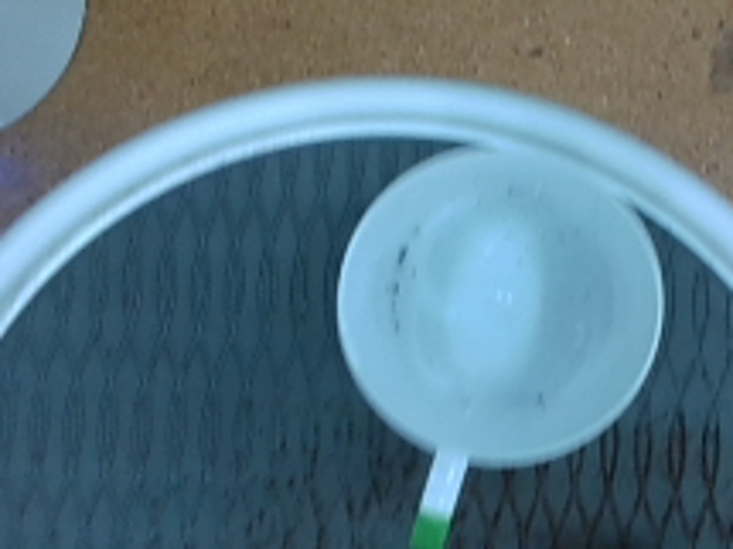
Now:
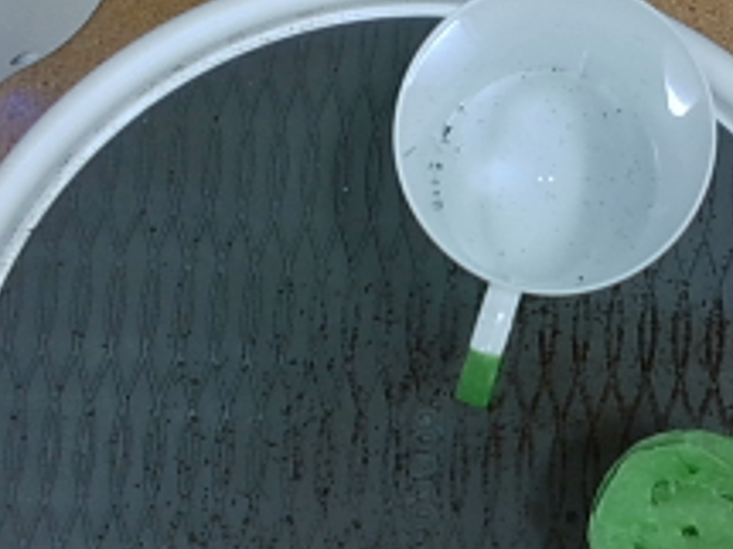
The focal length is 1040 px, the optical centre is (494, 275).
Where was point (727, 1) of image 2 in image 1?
[701, 57]
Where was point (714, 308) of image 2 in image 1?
[676, 420]
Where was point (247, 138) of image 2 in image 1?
[204, 254]
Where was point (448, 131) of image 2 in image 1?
[404, 254]
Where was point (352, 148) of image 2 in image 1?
[311, 262]
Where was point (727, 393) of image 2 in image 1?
[690, 504]
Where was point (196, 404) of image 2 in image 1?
[157, 522]
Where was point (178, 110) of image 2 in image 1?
[135, 228]
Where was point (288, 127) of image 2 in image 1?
[245, 243]
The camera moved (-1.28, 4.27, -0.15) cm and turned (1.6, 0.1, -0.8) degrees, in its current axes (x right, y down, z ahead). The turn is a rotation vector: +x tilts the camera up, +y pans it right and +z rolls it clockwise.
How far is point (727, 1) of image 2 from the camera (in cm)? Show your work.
Match in image 1: (701, 57)
Lens distortion: small
With the camera's turn undone = (701, 57) rotated by (-1.6, -0.1, 0.8) degrees = (701, 90)
Disparity in y = 90 - 1 = 89 px
Pixels from centre = 90 - 275 = -185 px
Depth = (focal length * move down - pixels from centre * move ahead) / disparity = (1040 * 4.27 - (-185) * (-0.15)) / 89 = (4440.8 - 27.75) / 89 = 4413.05 / 89 = 49.6 cm
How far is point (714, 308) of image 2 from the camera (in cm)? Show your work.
Match in image 1: (676, 420)
Lens distortion: small
With the camera's turn undone = (676, 420) rotated by (-1.6, -0.1, 0.8) degrees = (673, 452)
Disparity in y = 452 - 308 = 144 px
Pixels from centre = 452 - 275 = 177 px
Depth = (focal length * move down - pixels from centre * move ahead) / disparity = (1040 * 4.27 - 177 * (-0.15)) / 144 = (4440.8 - (-26.55)) / 144 = 4467.35 / 144 = 31.0 cm
